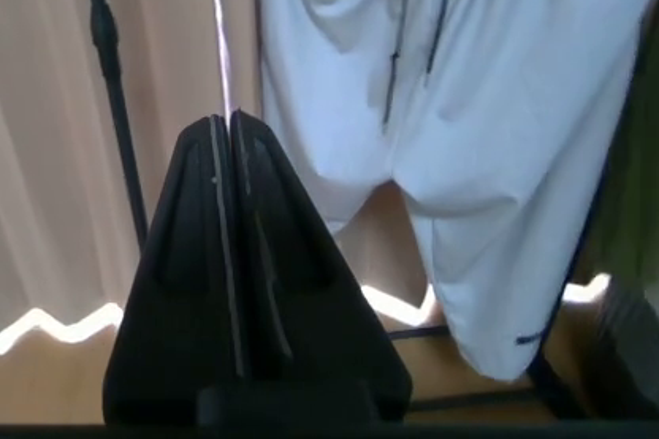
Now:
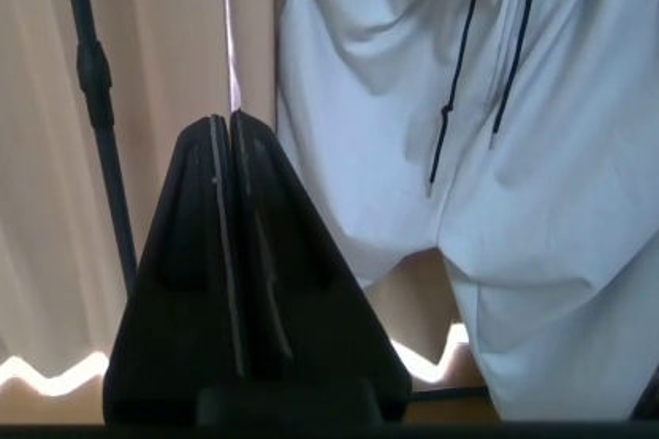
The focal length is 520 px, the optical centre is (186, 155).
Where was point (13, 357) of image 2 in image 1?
[34, 308]
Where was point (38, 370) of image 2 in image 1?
[57, 319]
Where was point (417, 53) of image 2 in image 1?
[374, 11]
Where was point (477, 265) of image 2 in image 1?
[426, 192]
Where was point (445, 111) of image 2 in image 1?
[394, 58]
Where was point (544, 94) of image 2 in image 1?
[470, 38]
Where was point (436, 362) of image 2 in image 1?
[417, 306]
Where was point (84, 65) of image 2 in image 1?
[96, 24]
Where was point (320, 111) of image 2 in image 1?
[297, 68]
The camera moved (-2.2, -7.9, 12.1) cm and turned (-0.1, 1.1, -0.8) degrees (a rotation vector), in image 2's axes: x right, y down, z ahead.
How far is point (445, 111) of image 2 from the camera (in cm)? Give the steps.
Same point in image 1: (394, 58)
Lens distortion: small
Without the rotation = (394, 58) rotated by (0.1, -1.1, 0.8) degrees = (384, 61)
Disparity in x = 384 − 445 = -61 px
Pixels from centre = 384 − 186 = 198 px
Depth = (focal length × move right − pixels from centre × move ahead) / disparity = (520 × (-2.2) − 198 × 12.1) / (-61) = (-1144 − 2395.8) / (-61) = -3539.8 / (-61) = 58.0 cm
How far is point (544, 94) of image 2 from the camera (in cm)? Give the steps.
Same point in image 1: (470, 38)
Lens distortion: small
Without the rotation = (470, 38) rotated by (0.1, -1.1, 0.8) degrees = (459, 42)
Disparity in x = 459 − 544 = -85 px
Pixels from centre = 459 − 186 = 273 px
Depth = (focal length × move right − pixels from centre × move ahead) / disparity = (520 × (-2.2) − 273 × 12.1) / (-85) = (-1144 − 3303.3) / (-85) = -4447.3 / (-85) = 52.3 cm
